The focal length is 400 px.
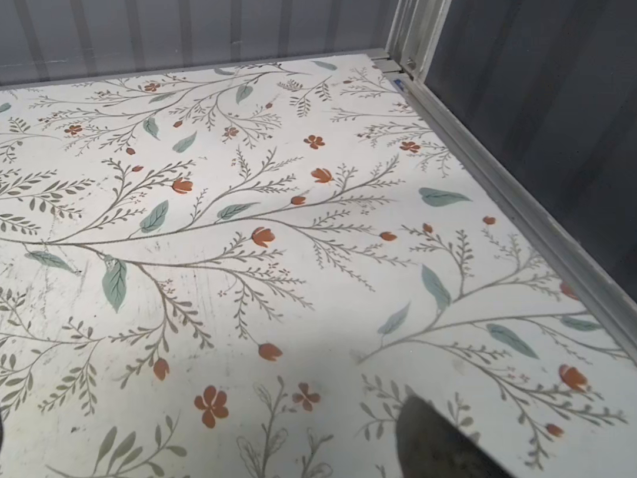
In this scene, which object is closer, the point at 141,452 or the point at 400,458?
the point at 400,458

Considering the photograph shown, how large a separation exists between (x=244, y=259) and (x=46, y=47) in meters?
0.338

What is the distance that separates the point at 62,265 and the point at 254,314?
125 mm

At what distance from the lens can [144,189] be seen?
0.895 ft

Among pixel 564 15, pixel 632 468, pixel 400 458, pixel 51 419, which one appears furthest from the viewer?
pixel 564 15

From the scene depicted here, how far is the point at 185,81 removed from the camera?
37.1 cm

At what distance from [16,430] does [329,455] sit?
14.5 cm

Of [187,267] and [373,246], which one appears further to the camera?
[373,246]

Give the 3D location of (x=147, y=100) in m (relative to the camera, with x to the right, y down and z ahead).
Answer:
(-0.162, -0.124, 0.344)

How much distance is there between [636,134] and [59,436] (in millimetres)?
379

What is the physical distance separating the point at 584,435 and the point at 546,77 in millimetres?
250

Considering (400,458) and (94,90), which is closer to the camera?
(400,458)

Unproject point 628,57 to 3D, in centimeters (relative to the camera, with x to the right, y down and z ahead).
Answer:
(19.0, -11.2, 31.2)

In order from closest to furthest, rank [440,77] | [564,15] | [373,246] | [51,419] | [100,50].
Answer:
[51,419] → [373,246] → [564,15] → [100,50] → [440,77]

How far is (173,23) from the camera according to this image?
38.9 centimetres

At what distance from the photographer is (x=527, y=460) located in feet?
0.697

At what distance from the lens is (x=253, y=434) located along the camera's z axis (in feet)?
0.626

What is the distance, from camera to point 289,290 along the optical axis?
24.1 cm

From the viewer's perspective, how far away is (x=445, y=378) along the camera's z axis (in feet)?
0.749

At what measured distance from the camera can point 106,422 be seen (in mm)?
177

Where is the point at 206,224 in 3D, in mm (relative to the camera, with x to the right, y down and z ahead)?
(-77, -9, 261)

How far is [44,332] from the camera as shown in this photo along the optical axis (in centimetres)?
19.4

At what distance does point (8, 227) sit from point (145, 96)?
0.581ft
